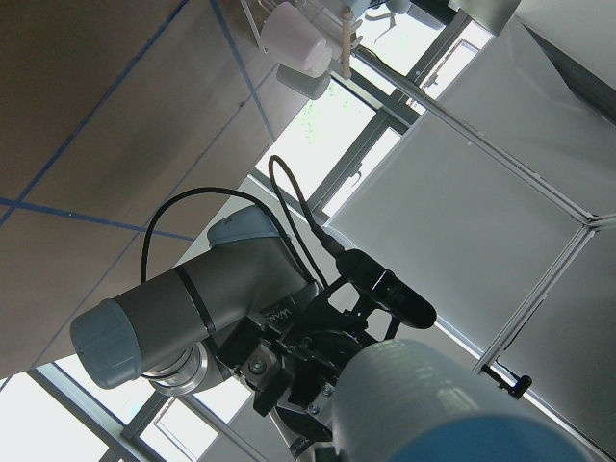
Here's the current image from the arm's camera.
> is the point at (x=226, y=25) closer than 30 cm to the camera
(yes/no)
no
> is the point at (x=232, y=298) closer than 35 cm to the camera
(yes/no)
no
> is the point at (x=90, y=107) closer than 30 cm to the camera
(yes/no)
no
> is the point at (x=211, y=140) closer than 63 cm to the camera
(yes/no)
no
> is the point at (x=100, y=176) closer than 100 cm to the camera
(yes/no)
yes
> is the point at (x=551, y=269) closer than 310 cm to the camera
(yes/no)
yes
